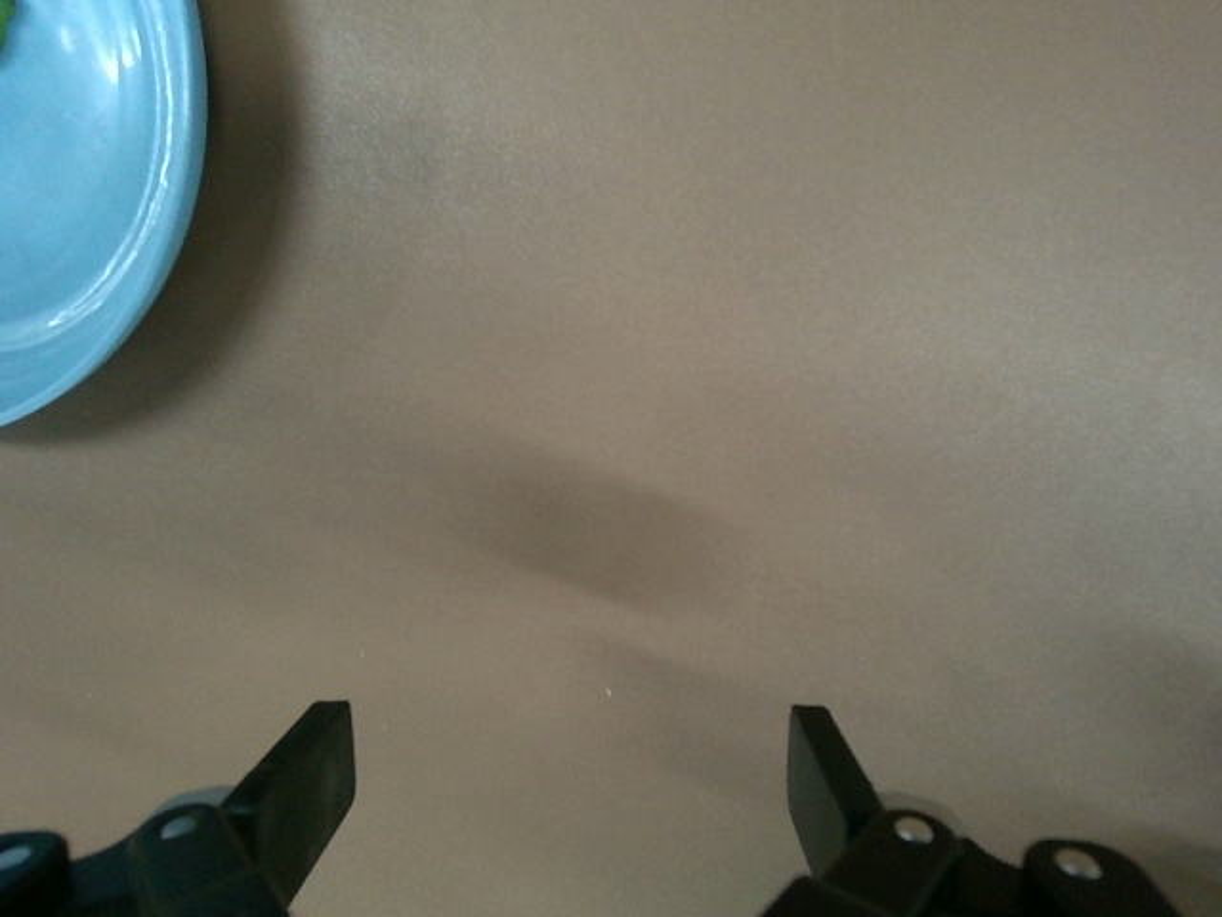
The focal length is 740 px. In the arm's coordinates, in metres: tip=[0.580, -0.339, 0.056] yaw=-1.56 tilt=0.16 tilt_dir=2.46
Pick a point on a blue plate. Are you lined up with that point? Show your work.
Blue plate: at (98, 213)
Where the gripper would land: (603, 629)
Error right in the image ≈ -0.135 m
Error up in the image ≈ 0.124 m
Image right, in the arm's axes = (cos(yaw), sin(yaw)) = (cos(-1.56), sin(-1.56)) = (0.011, -1.000)
Image up, in the arm's axes = (-sin(yaw), cos(yaw)) = (1.000, 0.011)
Move = error right * image right + error up * image up = -0.135 * (0.011, -1.000) + 0.124 * (1.000, 0.011) = (0.123, 0.136) m
Target = tip + move = (0.580, -0.339) + (0.123, 0.136) = (0.703, -0.203) m
Length of the move = sqrt(0.123^2 + 0.136^2) = 0.183 m
Lined up (within 0.02 m)? 0.183 >= 0.02, so no
